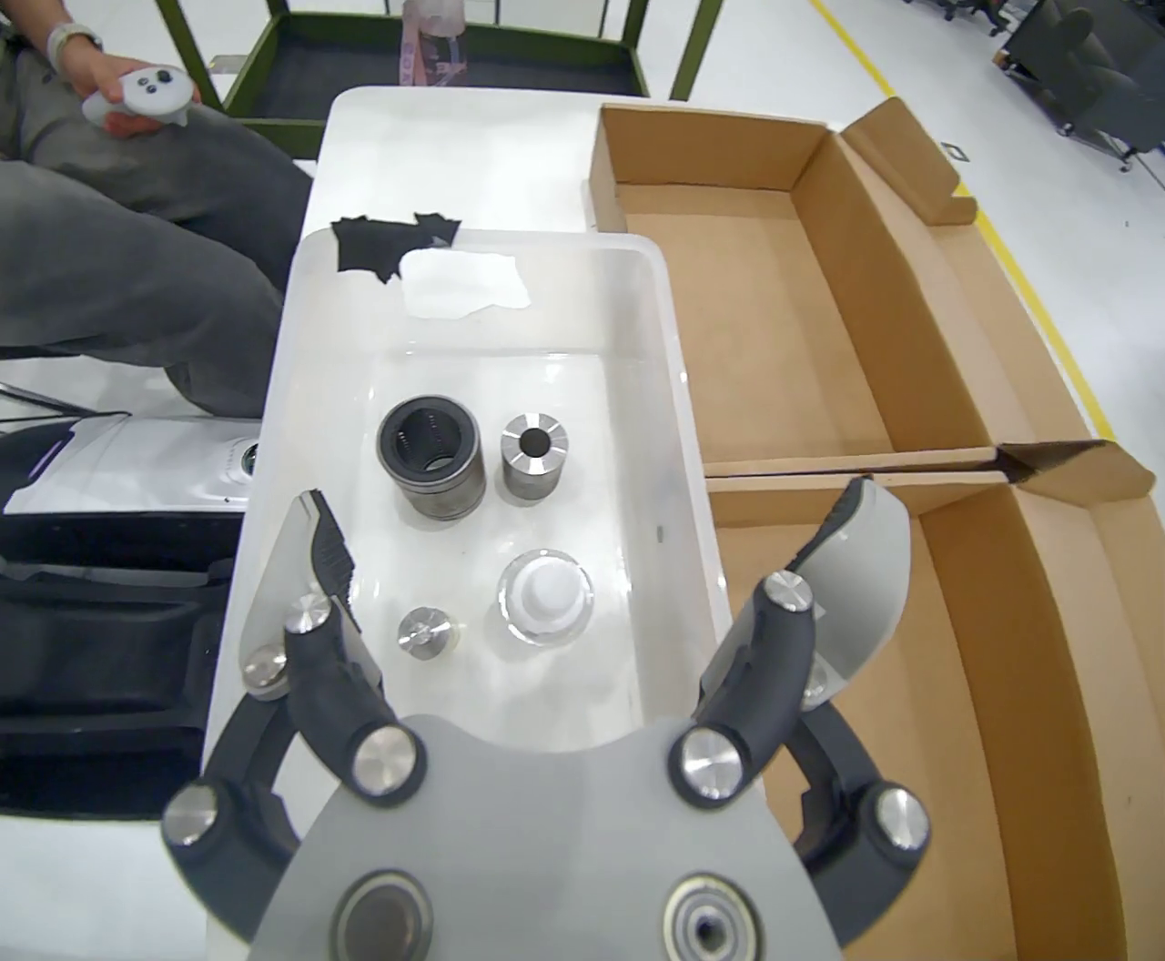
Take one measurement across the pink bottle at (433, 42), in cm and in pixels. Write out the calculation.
True size ≈ 9.4 cm
Edges: (401, 42), (462, 42)
Size in the image = 462 - 401 = 61 px
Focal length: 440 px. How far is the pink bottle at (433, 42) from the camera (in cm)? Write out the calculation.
Depth = focal length × true size / size in the image = 440 × 9.4 / 61 = 67.8 cm
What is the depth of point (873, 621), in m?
0.081
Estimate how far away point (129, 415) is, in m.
0.531
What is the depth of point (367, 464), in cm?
28.3
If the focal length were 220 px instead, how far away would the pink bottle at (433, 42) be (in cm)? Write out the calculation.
Depth = focal length × true size / size in the image = 220 × 9.4 / 61 = 33.9 cm
